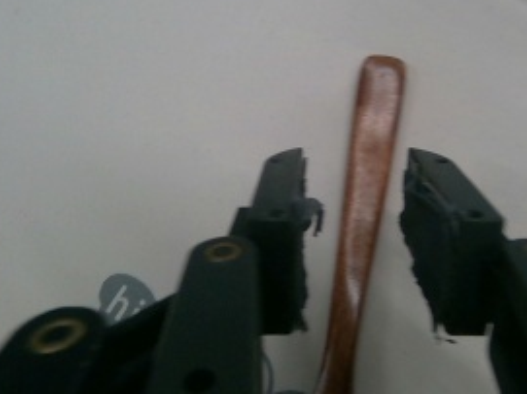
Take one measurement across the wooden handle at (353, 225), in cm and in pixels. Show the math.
True size ≈ 1.2 cm
Endpoints: (341, 223), (377, 229)
Size in the image = √((377 - 341)² + (229 - 223)²) = 36 px
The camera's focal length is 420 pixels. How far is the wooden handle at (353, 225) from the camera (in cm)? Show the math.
Depth = focal length × true size / size in the image = 420 × 1.2 / 36 = 14.0 cm
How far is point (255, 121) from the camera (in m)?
0.159
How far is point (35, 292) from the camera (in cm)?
15.1
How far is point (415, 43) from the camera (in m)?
0.158
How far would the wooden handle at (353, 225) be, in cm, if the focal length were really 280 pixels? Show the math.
Depth = focal length × true size / size in the image = 280 × 1.2 / 36 = 9.3 cm
